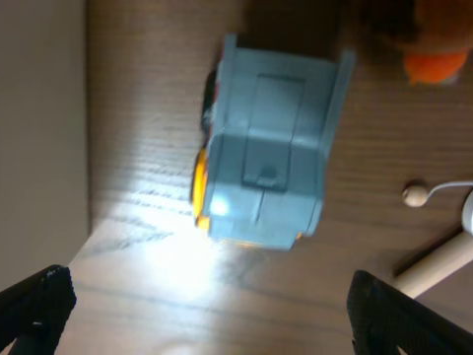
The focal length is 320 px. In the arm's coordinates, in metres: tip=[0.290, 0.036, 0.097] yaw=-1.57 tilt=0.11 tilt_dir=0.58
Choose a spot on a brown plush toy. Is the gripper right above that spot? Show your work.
Brown plush toy: pixel (436, 29)
Spot straight below the gripper: (211, 231)
Error right in the image ≈ 0.080 m
Error up in the image ≈ 0.077 m
Image right, in the arm's axes = (cos(yaw), sin(yaw)) = (cos(-1.57), sin(-1.57)) = (0.001, -1.000)
Image up, in the arm's axes = (-sin(yaw), cos(yaw)) = (1.000, 0.001)
Move = error right * image right + error up * image up = 0.080 * (0.001, -1.000) + 0.077 * (1.000, 0.001) = (0.077, -0.080) m
Goal = tip + move = (0.290, 0.036) + (0.077, -0.080) = (0.367, -0.044) m
Distance to move = sqrt(0.077^2 + (-0.080)^2) = 0.111 m
Lined up (within 0.02 m)? 0.111 >= 0.02, so no
